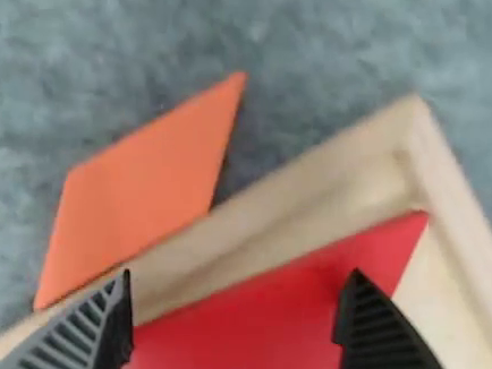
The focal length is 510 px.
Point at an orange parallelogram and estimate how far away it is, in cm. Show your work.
Location: (142, 188)
Edge pixels: (112, 145), (165, 235)
Size in pixels = sqrt((165 - 112)^2 + (235 - 145)^2) = 104 px
Real size: about 2.5 cm
Distance from the camera = focal length * real size / size in pixels = 510 * 2.5 / 104 = 12.3 cm
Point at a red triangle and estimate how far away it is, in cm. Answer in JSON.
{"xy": [272, 336], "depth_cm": 12.4}
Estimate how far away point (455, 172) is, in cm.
11.4
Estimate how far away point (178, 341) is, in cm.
12.5
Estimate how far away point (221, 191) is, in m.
0.122
